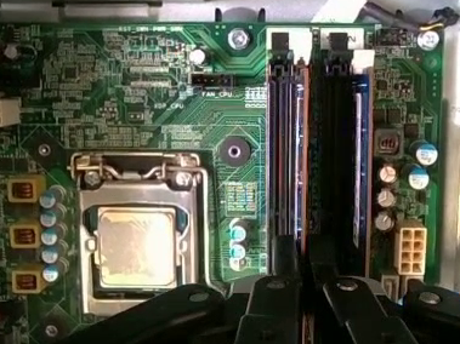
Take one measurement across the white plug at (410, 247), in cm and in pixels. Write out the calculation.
Physical size ≈ 1.2 cm
Endpoints: (396, 247), (426, 247)
Apparent size = 426 − 396 = 30 px
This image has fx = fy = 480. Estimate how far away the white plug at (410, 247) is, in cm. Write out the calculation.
Distance from the camera = focal length × physical size / apparent size = 480 × 1.2 / 30 = 19.2 cm
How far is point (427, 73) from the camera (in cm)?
18.5
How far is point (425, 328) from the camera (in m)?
0.104
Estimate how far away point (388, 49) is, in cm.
18.4
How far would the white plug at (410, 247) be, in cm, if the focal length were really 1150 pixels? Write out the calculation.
Distance from the camera = focal length × physical size / apparent size = 1150 × 1.2 / 30 = 46.0 cm
